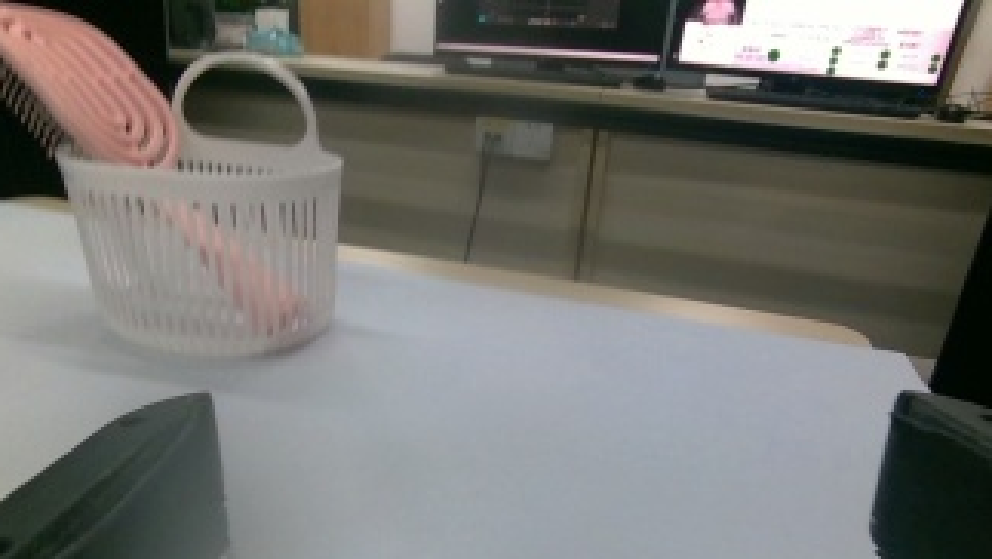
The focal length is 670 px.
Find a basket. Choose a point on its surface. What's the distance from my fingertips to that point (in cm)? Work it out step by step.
Where the fingertips would meet: at (540, 406), depth ~ 11.2 cm
Basket: at (210, 234), depth ~ 30.5 cm
Forward = object depth - fingertip depth = 30.5 - 11.2 = 19.3 cm
Right of the fingertips ~ -13.6 cm
Down from the fingertips ~ -6.7 cm
Total distance = sqrt(forward**2 + right**2 + down**2) = sqrt(19.3**2 + (-13.6)**2 + (-6.7)**2) = 24.5 cm
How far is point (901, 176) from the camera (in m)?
1.27
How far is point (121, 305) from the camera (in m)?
0.33
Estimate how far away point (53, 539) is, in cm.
5.3
